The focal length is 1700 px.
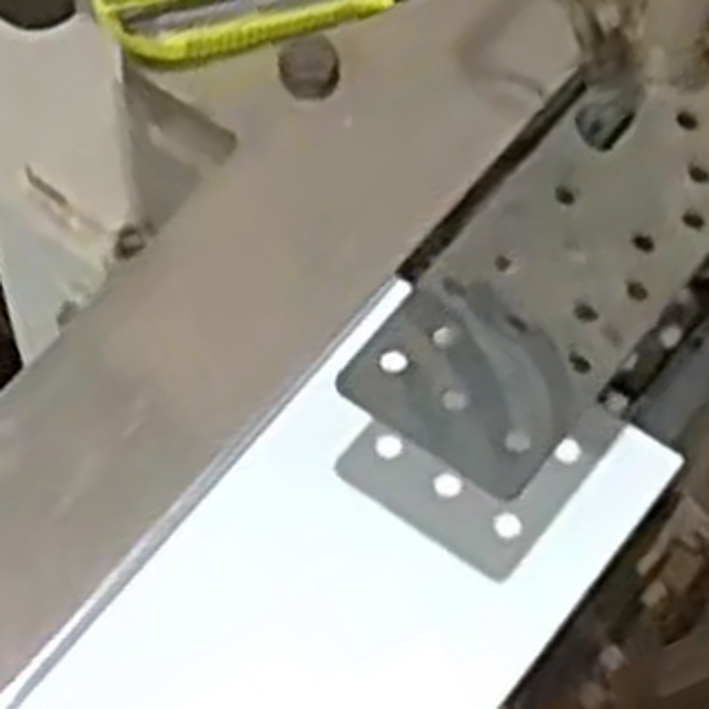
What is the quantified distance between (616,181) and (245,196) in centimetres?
15.7

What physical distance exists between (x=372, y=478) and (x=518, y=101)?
0.205 m

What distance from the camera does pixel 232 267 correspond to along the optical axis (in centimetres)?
70.5

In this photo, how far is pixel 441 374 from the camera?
2.035ft

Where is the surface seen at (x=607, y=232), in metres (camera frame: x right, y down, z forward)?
(0.097, -0.047, 0.659)

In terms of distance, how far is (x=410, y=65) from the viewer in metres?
0.761

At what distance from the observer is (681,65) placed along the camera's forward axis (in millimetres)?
694

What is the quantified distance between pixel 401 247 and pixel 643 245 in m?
0.110

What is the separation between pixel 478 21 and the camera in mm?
775

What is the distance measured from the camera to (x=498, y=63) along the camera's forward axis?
0.774 m

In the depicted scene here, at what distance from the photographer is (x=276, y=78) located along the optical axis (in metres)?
0.734

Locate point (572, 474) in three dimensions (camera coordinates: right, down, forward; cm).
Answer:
(8.5, 4.7, 66.4)

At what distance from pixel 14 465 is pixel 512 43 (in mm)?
301

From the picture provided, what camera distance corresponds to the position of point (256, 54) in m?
0.733

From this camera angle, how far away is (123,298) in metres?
0.682

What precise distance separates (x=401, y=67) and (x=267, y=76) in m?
0.064

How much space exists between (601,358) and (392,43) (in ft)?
0.669

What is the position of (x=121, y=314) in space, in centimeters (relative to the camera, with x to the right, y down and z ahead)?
(-9.3, -1.6, 67.6)
